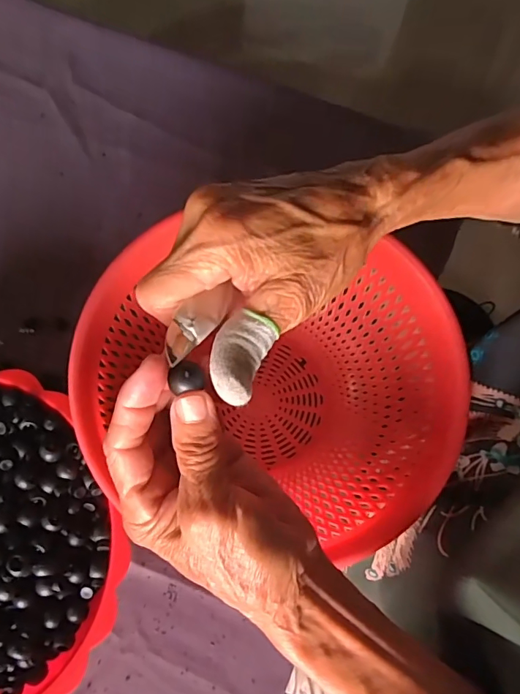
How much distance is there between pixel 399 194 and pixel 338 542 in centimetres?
20.1

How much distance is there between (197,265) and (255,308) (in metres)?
0.03

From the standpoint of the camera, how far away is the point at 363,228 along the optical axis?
0.21m

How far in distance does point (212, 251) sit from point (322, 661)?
186 mm

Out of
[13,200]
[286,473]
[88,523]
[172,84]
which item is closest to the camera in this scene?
[88,523]

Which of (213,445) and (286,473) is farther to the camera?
(286,473)

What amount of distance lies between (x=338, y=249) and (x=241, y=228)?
4.2cm

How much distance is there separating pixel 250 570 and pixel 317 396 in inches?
9.33

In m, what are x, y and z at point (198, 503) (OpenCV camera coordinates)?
(-0.025, 0.063, 0.179)

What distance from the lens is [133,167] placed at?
0.47m

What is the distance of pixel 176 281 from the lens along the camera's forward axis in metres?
0.19

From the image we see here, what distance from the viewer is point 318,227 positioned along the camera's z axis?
0.656 feet

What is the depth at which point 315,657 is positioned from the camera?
200 mm

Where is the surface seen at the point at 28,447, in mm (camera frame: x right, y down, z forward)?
(-158, 69, 297)

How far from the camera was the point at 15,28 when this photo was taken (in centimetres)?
51.6

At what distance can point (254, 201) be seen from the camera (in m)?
0.20

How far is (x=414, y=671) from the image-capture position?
219 mm

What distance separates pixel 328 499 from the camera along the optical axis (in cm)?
35.3

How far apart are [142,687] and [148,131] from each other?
0.50 m

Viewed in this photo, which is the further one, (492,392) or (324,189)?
(492,392)

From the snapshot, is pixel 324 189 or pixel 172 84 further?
pixel 172 84

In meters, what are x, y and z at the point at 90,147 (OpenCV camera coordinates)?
(-0.170, -0.193, 0.475)

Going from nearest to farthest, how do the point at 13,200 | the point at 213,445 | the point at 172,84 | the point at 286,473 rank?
the point at 213,445 → the point at 286,473 → the point at 13,200 → the point at 172,84
